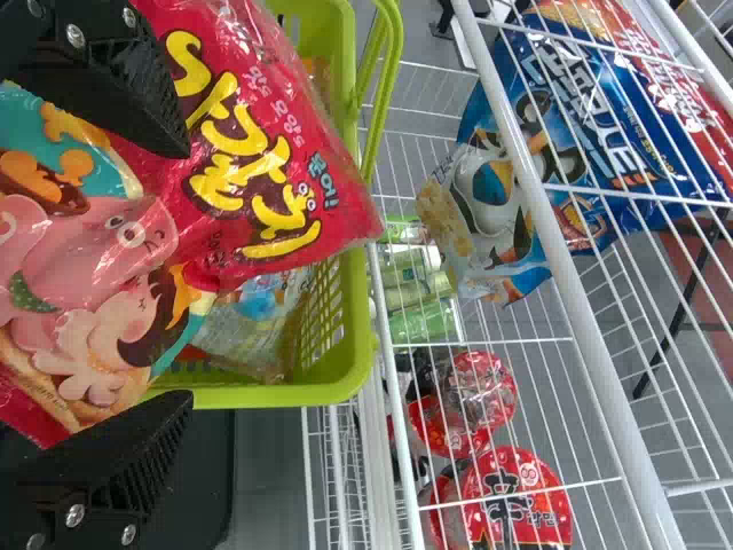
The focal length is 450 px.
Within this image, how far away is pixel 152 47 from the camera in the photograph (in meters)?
0.120

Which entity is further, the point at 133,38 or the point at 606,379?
the point at 606,379

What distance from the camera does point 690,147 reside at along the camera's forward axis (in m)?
0.397

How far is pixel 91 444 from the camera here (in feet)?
0.391

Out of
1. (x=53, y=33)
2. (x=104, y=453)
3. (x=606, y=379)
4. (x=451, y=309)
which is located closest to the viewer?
(x=53, y=33)

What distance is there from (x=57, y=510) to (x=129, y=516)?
2.8cm

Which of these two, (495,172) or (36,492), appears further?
(495,172)

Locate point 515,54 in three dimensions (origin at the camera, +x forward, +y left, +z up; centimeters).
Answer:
(47.0, -15.1, 22.9)

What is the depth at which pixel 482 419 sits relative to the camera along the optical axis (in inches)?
22.15

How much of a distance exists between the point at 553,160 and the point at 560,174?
16 mm

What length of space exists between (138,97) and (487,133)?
1.469 feet

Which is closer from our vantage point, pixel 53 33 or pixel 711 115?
pixel 53 33

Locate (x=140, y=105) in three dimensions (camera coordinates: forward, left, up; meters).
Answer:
(0.120, 0.062, 0.045)

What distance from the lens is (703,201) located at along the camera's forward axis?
1.017 ft

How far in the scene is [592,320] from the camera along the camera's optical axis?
22.1 cm

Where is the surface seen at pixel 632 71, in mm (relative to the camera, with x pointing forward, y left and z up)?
(417, -244, 188)

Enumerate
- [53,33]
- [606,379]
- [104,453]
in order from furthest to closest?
[606,379]
[104,453]
[53,33]

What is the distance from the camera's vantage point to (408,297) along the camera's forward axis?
2.660 feet

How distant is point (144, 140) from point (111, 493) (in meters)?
0.103

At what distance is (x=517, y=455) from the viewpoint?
21.03 inches

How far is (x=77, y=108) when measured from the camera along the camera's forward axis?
121mm

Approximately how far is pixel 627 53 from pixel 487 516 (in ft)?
1.592

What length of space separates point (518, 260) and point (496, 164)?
10.8cm
